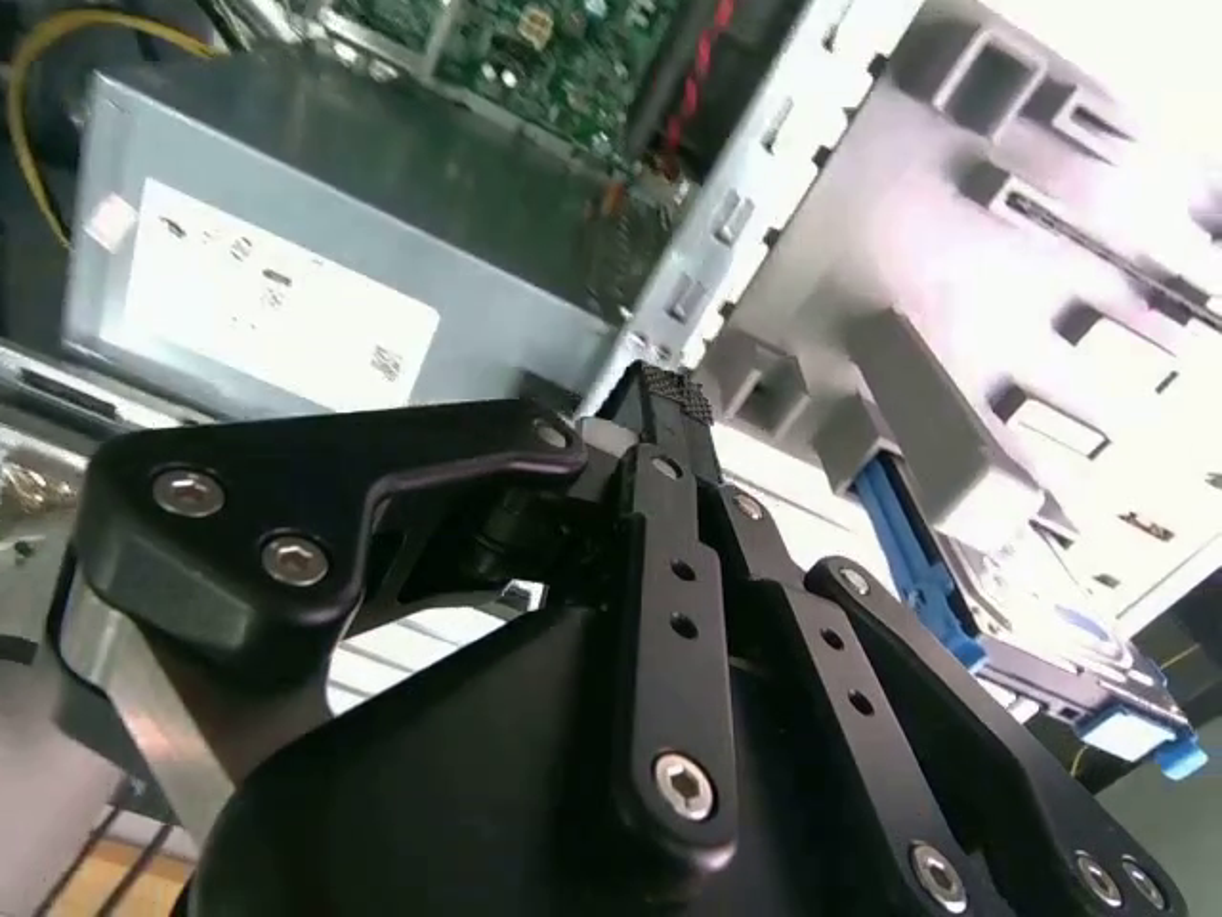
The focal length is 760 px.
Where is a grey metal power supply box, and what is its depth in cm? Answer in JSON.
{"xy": [308, 237], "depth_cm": 19.4}
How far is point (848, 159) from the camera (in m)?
0.32
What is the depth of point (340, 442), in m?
0.09
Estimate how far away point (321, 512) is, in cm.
7.7
